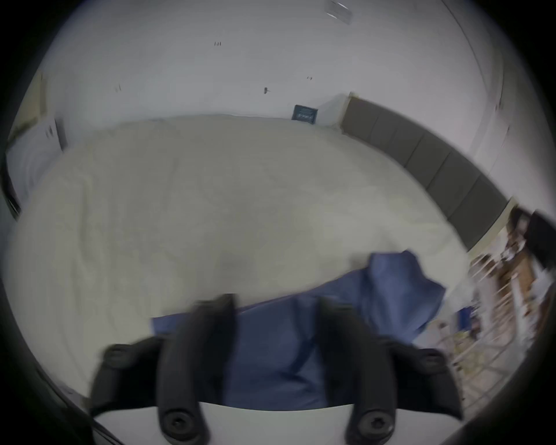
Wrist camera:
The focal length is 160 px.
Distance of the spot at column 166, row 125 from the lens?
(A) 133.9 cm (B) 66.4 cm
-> (B)
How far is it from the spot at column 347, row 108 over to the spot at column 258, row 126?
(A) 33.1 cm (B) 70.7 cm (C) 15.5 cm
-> (B)
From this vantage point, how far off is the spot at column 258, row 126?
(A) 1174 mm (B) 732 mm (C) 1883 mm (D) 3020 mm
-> (B)
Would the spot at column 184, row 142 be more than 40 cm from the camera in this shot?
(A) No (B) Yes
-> (B)
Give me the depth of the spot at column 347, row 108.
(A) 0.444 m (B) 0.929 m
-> (B)
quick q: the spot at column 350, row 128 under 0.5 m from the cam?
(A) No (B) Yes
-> (A)
